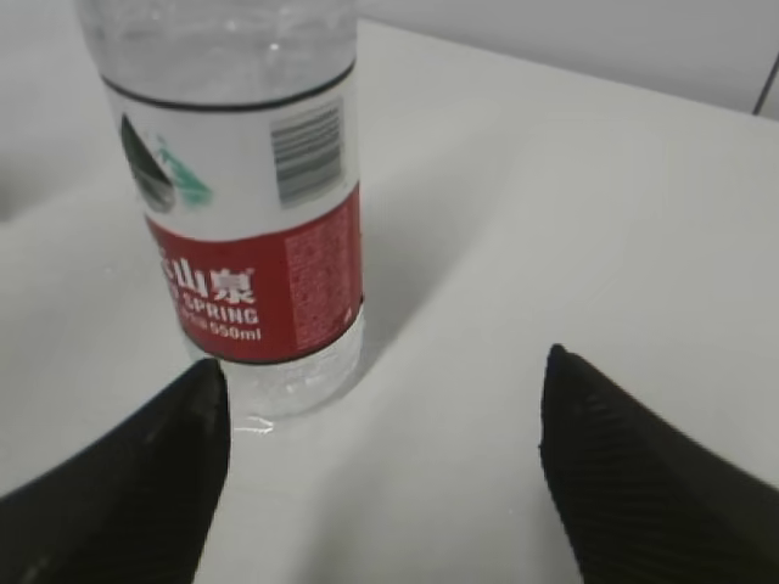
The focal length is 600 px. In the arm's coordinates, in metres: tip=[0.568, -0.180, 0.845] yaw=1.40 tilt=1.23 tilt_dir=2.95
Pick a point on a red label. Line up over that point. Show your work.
Red label: at (262, 286)
Going straight down, the gripper lands at: (365, 548)
Offset right in the image ≈ -0.032 m
Offset up in the image ≈ 0.047 m
Image right, in the arm's axes = (cos(yaw), sin(yaw)) = (cos(1.40), sin(1.40)) = (0.170, 0.985)
Image up, in the arm's axes = (-sin(yaw), cos(yaw)) = (-0.985, 0.170)
Move = offset right × image right + offset up × image up = -0.032 × (0.170, 0.985) + 0.047 × (-0.985, 0.170) = (-0.052, -0.024) m
Goal = tip + move = (0.568, -0.180) + (-0.052, -0.024) = (0.516, -0.204) m
Distance to move = √((-0.052)² + (-0.024)²) = 0.057 m
Lined up before moving (within 0.02 m)? 0.057 ≥ 0.02, so no
